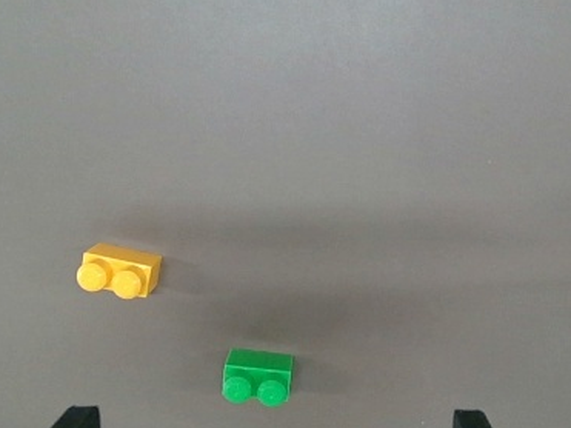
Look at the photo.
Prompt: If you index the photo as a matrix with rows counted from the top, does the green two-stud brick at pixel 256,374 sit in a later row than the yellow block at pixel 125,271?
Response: Yes

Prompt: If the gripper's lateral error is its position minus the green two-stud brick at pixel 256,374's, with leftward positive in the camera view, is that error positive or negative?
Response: Negative

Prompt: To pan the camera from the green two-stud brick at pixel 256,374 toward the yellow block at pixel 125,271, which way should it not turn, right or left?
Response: Right

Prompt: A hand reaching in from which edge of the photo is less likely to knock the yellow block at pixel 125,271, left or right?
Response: Right

